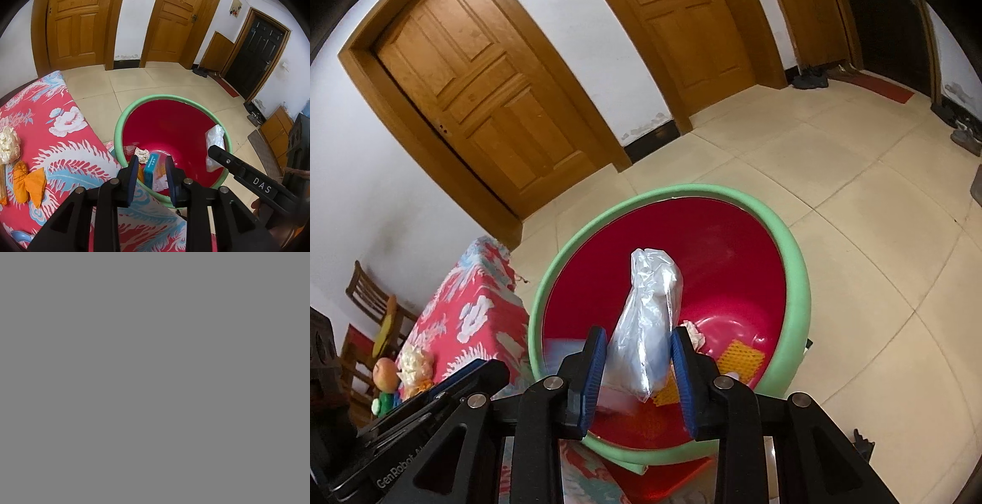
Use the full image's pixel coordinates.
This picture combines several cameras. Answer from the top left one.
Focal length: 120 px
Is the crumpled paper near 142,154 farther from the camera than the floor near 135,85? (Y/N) N.
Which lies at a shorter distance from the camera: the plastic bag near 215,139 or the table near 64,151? table
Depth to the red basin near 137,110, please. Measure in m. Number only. 0.248
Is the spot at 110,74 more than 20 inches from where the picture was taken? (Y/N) Y.
